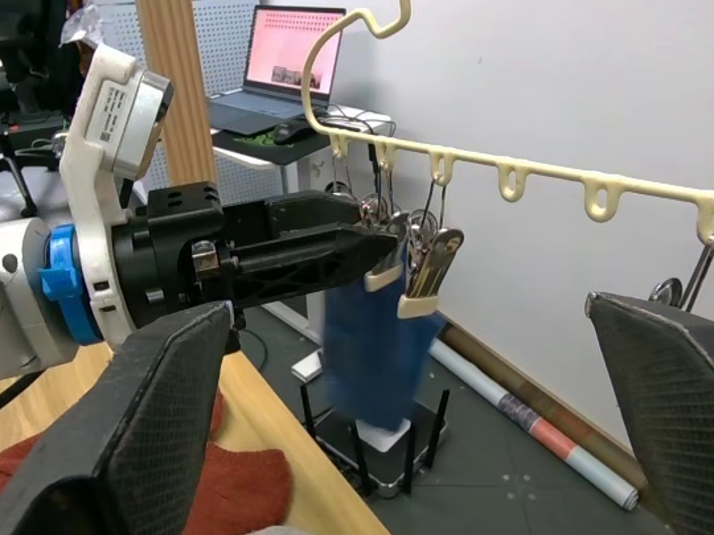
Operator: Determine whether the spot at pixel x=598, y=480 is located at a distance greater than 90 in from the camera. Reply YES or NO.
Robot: NO
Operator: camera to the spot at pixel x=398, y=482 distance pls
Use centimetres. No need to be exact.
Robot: 104 cm
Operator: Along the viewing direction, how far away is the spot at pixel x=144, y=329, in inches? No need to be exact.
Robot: 3 in
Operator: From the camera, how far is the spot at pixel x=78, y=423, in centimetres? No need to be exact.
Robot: 6 cm
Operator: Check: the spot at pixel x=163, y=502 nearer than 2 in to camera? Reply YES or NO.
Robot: NO
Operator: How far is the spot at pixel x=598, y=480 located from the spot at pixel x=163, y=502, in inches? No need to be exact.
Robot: 49 in
